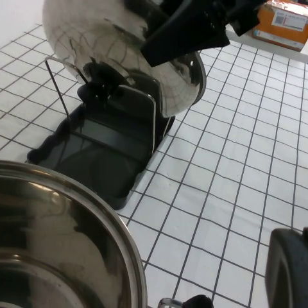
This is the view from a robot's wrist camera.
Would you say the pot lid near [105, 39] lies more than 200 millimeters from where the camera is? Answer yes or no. Yes.
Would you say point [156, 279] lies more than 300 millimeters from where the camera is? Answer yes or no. Yes.
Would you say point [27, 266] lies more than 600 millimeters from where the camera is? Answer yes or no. No.
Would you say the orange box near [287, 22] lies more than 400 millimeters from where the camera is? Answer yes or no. Yes.
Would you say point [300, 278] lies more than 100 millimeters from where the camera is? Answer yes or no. No.
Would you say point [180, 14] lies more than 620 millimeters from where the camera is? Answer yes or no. No.
